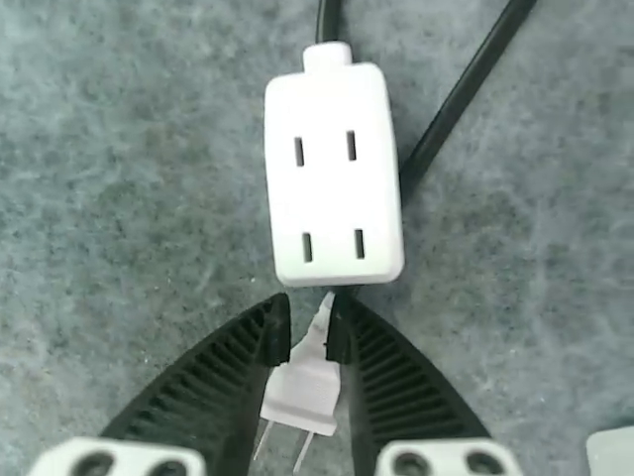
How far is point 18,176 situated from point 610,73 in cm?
16.5

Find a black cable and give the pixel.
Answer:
(466, 89)

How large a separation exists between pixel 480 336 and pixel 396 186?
2.17 inches

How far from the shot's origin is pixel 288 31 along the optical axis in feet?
0.38

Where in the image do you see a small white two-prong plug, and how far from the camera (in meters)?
(302, 390), 0.126 meters

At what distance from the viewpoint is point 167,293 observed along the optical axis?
13.6 cm

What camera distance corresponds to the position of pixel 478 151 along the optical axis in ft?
0.38

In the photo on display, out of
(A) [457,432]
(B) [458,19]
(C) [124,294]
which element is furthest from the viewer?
(C) [124,294]

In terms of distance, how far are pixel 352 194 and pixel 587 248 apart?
6.7cm

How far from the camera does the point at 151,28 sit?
0.12 meters

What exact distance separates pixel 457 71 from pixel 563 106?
2.8 centimetres

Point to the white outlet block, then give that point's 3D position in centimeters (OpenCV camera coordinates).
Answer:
[336, 178], at (0.2, -1.4, 10.1)

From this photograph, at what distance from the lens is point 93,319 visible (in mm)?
141

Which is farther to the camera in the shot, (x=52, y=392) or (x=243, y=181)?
(x=52, y=392)

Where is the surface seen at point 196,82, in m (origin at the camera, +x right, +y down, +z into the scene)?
(-0.035, -0.042, 0.122)

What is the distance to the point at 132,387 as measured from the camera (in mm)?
144

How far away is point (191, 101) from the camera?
0.12 metres

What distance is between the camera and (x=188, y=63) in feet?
0.40

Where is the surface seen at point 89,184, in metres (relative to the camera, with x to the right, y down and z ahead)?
(-0.070, -0.016, 0.132)
